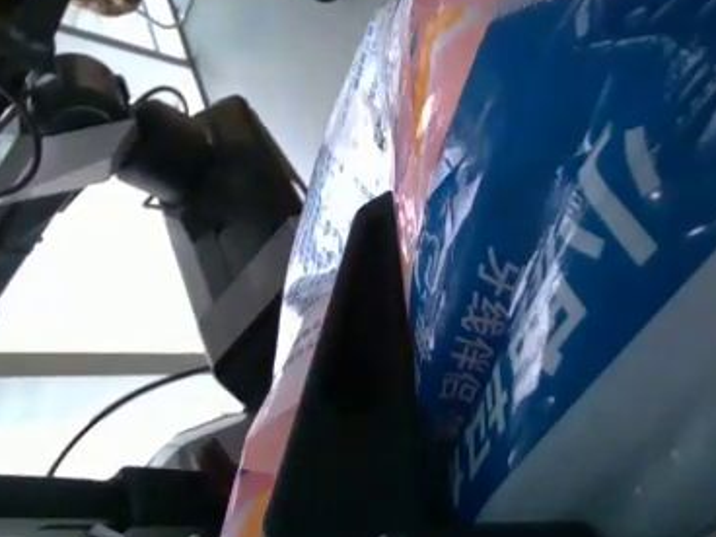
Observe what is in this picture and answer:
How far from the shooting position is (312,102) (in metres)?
2.046

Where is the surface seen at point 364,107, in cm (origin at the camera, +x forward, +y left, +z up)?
(12.8, -0.2, 3.2)

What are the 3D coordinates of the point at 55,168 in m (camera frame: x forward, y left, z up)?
(0.498, 0.236, 0.079)

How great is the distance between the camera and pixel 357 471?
0.232ft

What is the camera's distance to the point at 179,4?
3.003 m

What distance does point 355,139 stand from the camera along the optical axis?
130mm

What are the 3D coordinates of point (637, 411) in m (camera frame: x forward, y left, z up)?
(0.058, -0.026, -0.013)

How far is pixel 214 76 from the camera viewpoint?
2644 mm

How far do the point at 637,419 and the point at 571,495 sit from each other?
0.011 m

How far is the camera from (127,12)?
2.698 m

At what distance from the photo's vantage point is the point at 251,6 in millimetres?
2455

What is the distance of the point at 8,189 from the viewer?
1.592 feet

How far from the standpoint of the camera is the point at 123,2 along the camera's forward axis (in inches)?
104.10
